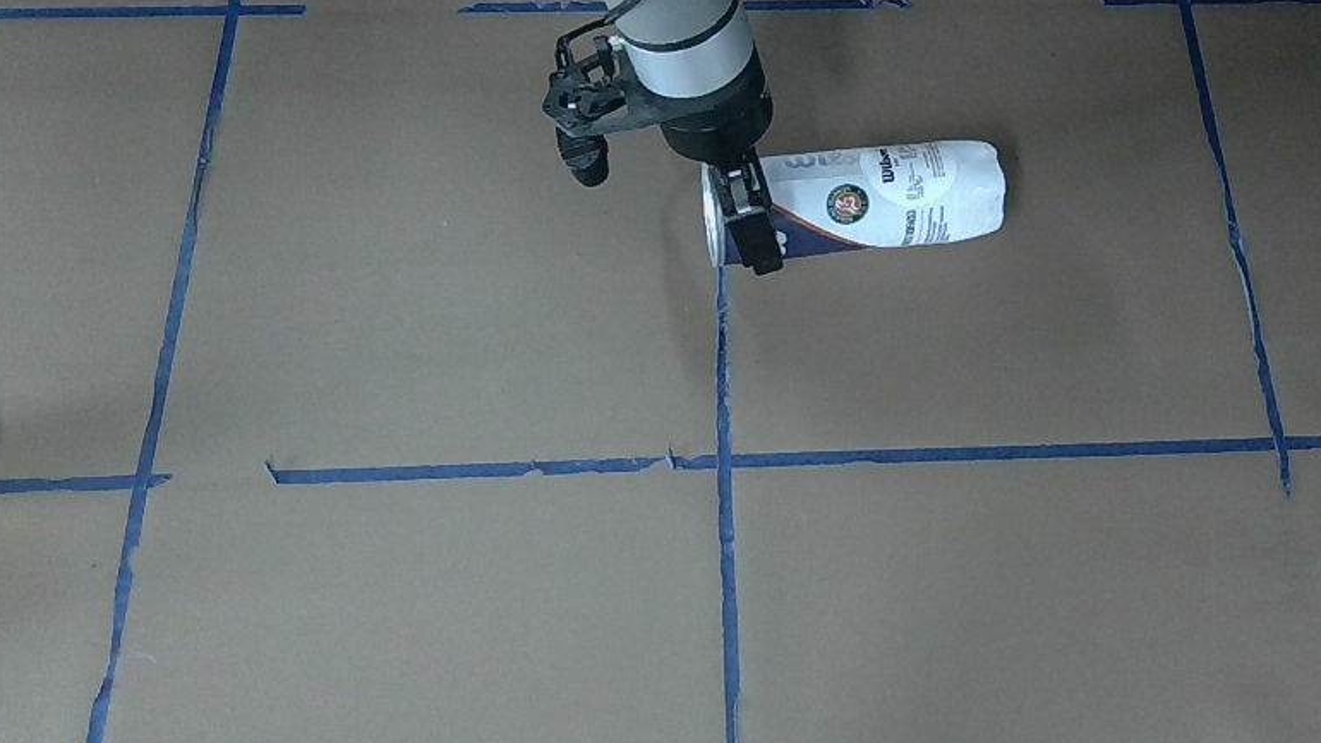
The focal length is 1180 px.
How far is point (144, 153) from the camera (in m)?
0.917
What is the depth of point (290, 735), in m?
0.751
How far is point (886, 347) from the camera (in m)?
0.875
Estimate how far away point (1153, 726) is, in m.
0.772
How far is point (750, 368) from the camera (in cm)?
86.4
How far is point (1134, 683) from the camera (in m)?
0.781
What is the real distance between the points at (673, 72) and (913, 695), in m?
0.425
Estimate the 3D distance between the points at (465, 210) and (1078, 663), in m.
0.556
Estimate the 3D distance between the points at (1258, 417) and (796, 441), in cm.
33.9
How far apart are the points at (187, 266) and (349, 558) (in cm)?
26.5
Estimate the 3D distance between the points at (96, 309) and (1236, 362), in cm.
83.5
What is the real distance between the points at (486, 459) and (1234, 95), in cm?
65.9
